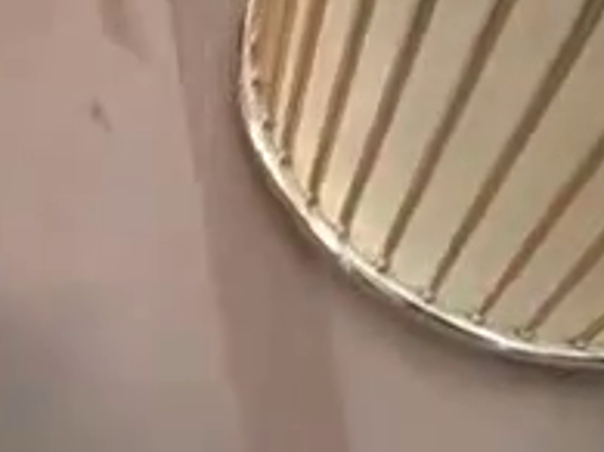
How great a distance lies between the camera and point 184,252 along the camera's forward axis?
4.80 inches

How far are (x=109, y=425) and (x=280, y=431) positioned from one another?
0.019 m

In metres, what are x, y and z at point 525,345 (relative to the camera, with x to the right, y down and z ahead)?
(0.026, 0.014, 0.122)

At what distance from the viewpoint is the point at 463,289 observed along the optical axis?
0.124m

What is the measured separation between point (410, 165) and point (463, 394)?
0.096 feet

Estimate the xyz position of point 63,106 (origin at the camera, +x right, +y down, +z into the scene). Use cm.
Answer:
(-3.1, -1.5, 12.6)

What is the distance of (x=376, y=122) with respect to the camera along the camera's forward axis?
12.6cm

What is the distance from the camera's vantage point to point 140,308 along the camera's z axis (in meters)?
0.119

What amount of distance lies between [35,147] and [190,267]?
0.082 ft

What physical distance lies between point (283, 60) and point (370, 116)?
0.044 feet

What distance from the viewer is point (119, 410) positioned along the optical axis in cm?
11.4

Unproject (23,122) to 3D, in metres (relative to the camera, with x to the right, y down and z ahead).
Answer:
(-0.035, -0.013, 0.125)

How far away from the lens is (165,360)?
11.7 cm

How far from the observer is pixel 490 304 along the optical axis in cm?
12.1

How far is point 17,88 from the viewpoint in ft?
0.413

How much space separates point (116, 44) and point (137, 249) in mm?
29

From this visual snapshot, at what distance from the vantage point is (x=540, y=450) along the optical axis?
0.121 metres
